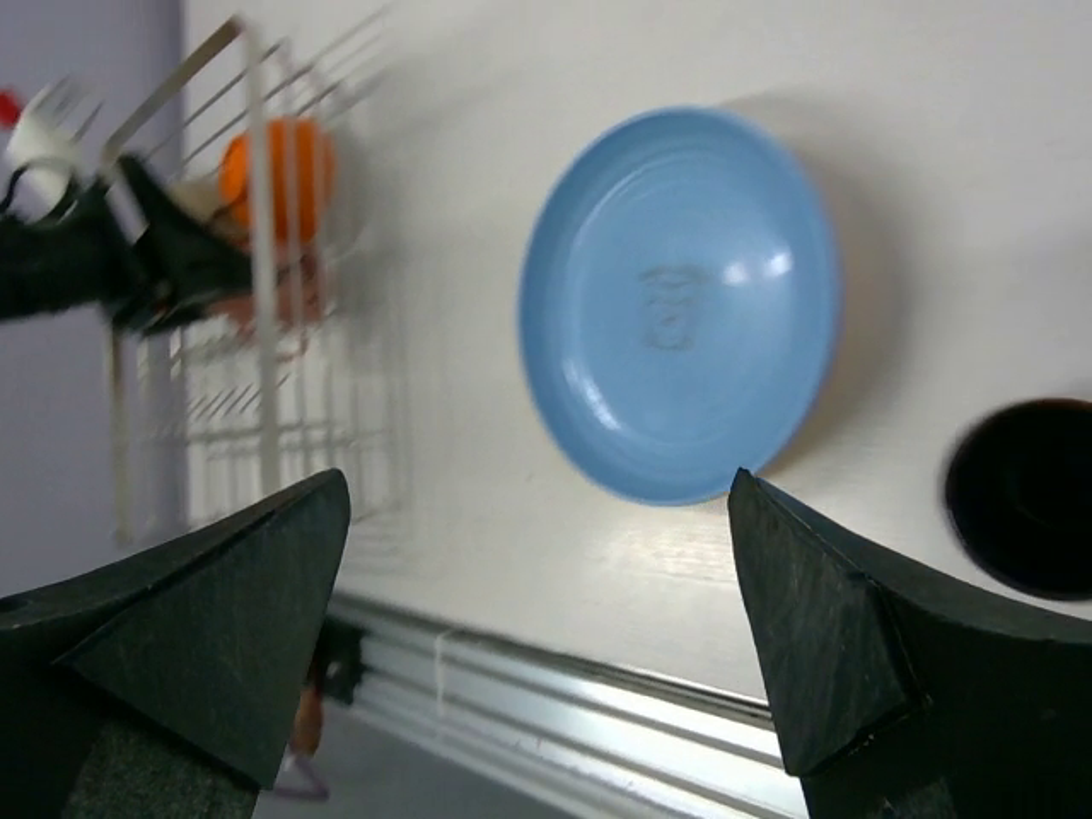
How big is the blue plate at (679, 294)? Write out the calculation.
Real span ≈ 19.3 cm
Edge pixels: (679, 110), (679, 504)
Span in pixels = 504 - 110 = 394 px
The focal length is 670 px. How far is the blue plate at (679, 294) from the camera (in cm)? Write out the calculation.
Distance from the camera = focal length * real span / span in pixels = 670 * 19.3 / 394 = 32.8 cm
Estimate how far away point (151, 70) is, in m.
0.812
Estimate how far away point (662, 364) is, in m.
0.362
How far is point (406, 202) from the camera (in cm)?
53.2
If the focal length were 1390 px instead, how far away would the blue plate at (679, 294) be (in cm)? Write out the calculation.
Distance from the camera = focal length * real span / span in pixels = 1390 * 19.3 / 394 = 68.1 cm
